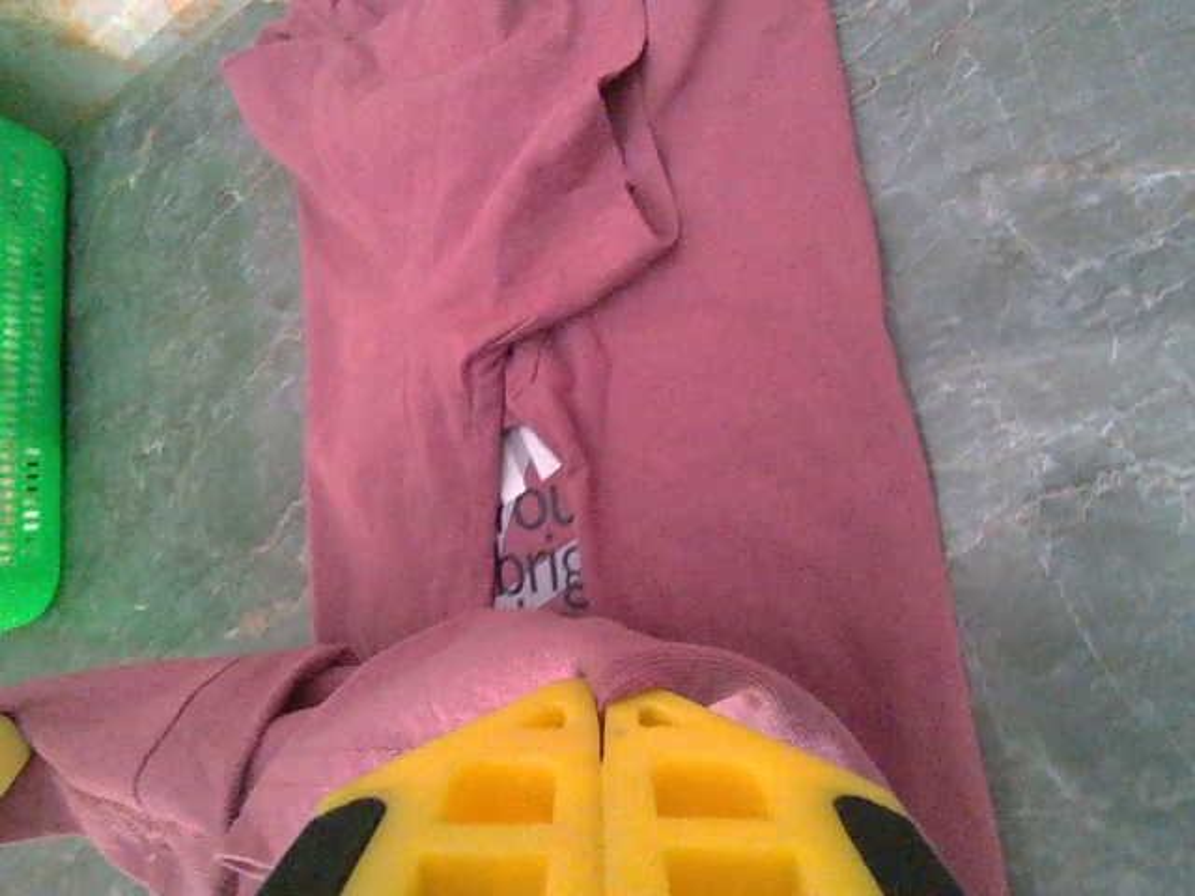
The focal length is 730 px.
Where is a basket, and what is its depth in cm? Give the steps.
Pixel: (30, 163)
Opposite edges: (33, 137), (33, 618)
Size in pixels = 618 − 137 = 481 px
Real size ≈ 29.2 cm
Depth = focal length × real size / size in pixels = 730 × 29.2 / 481 = 44.3 cm
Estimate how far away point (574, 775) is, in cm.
6.8
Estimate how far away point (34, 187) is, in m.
0.441
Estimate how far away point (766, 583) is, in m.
0.198
